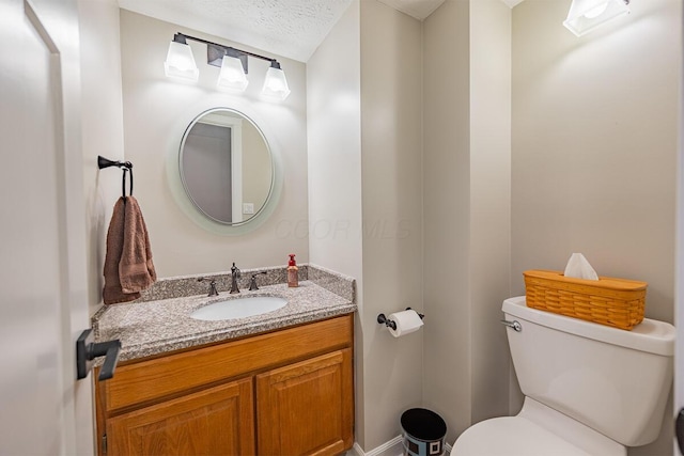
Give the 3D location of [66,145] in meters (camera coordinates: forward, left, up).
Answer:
(0.50, 0.49, 0.15)

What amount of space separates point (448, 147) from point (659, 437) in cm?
137

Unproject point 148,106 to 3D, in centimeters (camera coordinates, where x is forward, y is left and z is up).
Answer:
(142, 100, 63)

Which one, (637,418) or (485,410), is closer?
(637,418)

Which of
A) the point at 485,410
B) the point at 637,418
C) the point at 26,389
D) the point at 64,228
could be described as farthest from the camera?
the point at 485,410

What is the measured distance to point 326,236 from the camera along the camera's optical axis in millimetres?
1655

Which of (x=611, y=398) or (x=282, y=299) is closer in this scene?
(x=611, y=398)

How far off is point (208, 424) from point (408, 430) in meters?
0.94

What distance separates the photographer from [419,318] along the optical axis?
138 centimetres

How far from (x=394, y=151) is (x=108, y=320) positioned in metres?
1.44

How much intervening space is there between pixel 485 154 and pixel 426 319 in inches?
35.1

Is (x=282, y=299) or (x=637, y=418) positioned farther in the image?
(x=282, y=299)

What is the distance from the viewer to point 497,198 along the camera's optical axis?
54.0 inches

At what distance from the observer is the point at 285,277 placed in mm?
1755

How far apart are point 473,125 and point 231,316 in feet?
4.97

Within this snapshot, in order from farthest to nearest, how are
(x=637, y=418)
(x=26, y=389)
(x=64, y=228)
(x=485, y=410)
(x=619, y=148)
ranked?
(x=485, y=410) > (x=619, y=148) > (x=637, y=418) > (x=64, y=228) > (x=26, y=389)

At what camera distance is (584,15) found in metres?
1.08

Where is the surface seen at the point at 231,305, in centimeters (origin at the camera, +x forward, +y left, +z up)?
(148, 59, -41)

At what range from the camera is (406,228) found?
57.5 inches

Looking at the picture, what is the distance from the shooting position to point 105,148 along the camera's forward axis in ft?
3.56

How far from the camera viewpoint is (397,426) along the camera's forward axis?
4.75 feet

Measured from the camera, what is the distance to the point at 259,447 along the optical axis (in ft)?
3.72

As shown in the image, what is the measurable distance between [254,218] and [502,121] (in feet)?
4.74
